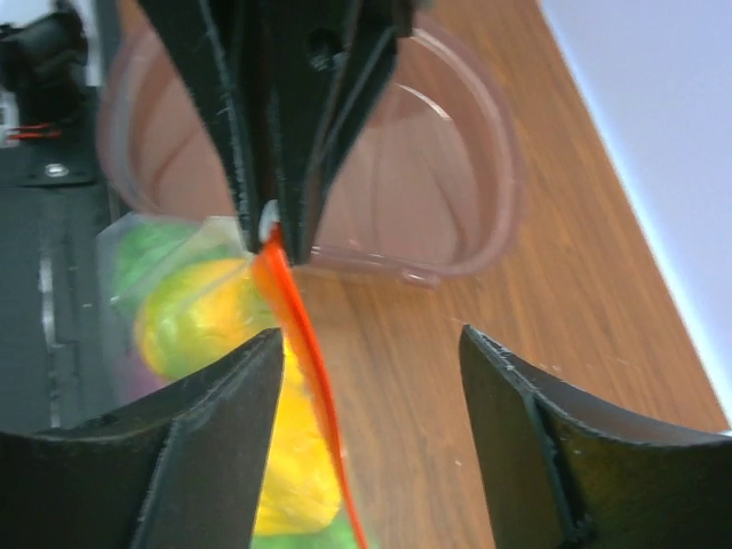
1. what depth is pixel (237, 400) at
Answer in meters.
0.099 m
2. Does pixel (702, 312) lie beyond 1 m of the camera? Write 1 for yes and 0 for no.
0
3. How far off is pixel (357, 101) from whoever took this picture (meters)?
0.146 m
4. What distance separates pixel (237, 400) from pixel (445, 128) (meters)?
0.620 m
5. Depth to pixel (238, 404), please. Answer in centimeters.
10.0 cm
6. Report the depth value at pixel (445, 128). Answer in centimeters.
65.2 cm
